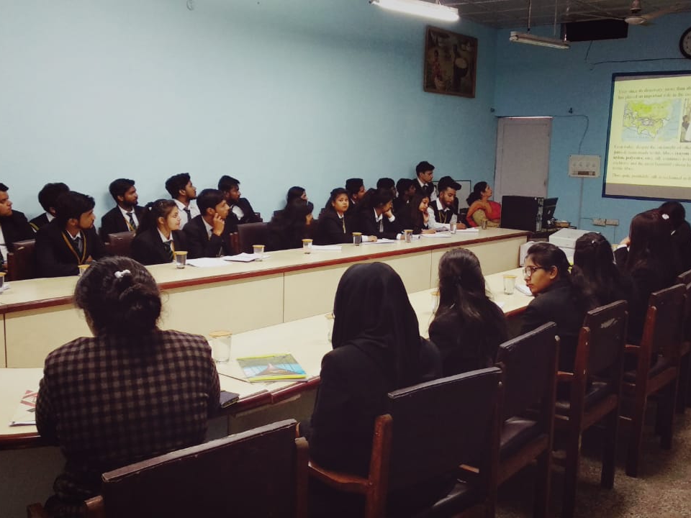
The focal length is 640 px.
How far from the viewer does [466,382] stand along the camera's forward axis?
5.73 feet

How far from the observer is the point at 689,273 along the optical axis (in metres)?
3.71

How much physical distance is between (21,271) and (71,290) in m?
0.66

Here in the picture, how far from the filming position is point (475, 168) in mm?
9838

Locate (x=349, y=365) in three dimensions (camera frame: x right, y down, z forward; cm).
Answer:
(1, 30, 183)

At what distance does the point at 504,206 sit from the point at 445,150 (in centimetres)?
227

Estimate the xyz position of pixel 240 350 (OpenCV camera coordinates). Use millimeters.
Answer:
(-420, 367, 2616)

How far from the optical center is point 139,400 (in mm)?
1652

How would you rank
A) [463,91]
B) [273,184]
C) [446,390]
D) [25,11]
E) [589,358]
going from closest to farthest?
1. [446,390]
2. [589,358]
3. [25,11]
4. [273,184]
5. [463,91]

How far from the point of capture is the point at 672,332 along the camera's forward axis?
122 inches

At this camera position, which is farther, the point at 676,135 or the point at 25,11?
the point at 676,135

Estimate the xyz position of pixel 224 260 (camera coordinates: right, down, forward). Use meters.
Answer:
(-0.87, 0.01, 4.66)

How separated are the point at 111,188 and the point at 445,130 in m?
5.05

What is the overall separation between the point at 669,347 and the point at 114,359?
108 inches

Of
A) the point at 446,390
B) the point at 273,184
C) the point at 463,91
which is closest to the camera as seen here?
the point at 446,390

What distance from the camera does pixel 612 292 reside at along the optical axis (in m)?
3.23

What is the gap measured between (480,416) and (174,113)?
16.9ft

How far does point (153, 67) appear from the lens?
5982 mm

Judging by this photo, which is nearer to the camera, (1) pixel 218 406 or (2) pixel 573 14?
(1) pixel 218 406

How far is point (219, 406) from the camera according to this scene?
1948mm

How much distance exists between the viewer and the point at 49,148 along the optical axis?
5450 millimetres

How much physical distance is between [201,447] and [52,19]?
16.6 ft

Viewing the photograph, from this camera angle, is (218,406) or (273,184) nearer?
(218,406)
